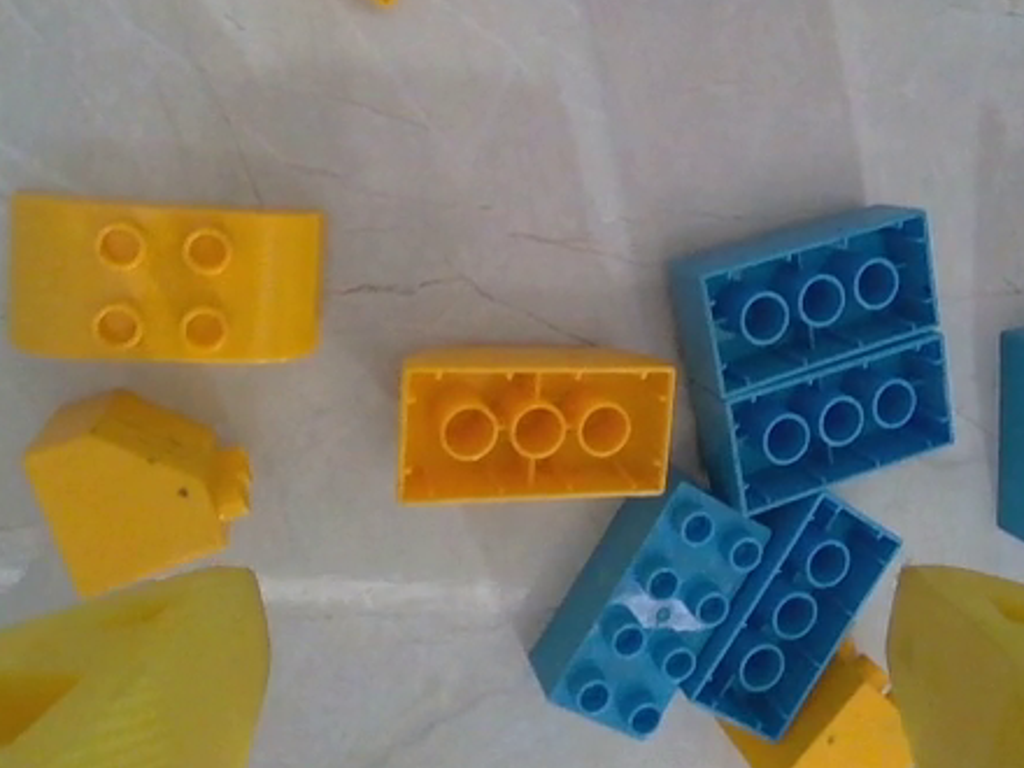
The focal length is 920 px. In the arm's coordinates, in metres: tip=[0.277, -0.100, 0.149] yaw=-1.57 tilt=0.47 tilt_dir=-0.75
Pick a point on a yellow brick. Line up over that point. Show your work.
Yellow brick: at (122, 282)
Where the gripper would land: (404, 373)
Gap right in the image: about -0.055 m
Gap up in the image: about 0.023 m
Image right, in the arm's axes = (cos(yaw), sin(yaw)) = (cos(-1.57), sin(-1.57)) = (0.001, -1.000)
Image up, in the arm's axes = (-sin(yaw), cos(yaw)) = (1.000, 0.001)
Move = gap right * image right + gap up * image up = -0.055 * (0.001, -1.000) + 0.023 * (1.000, 0.001) = (0.023, 0.055) m
Target = tip + move = (0.277, -0.100) + (0.023, 0.055) = (0.300, -0.045) m
Length of the move = sqrt(0.023^2 + 0.055^2) = 0.060 m
Lined up before the move (within 0.02 m)? 0.060 >= 0.02, so no
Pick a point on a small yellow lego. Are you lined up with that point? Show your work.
Small yellow lego: at (503, 422)
Where the gripper would land: (404, 373)
Gap right in the image: about 0.022 m
Gap up in the image: about -0.013 m
Image right, in the arm's axes = (cos(yaw), sin(yaw)) = (cos(-1.57), sin(-1.57)) = (0.001, -1.000)
Image up, in the arm's axes = (-sin(yaw), cos(yaw)) = (1.000, 0.001)
Move = gap right * image right + gap up * image up = 0.022 * (0.001, -1.000) + (-0.013) * (1.000, 0.001) = (-0.013, -0.022) m
Target = tip + move = (0.277, -0.100) + (-0.013, -0.022) = (0.264, -0.122) m
Length of the move = sqrt((-0.013)^2 + (-0.022)^2) = 0.026 m
Lined up (within 0.02 m)? 0.026 >= 0.02, so no
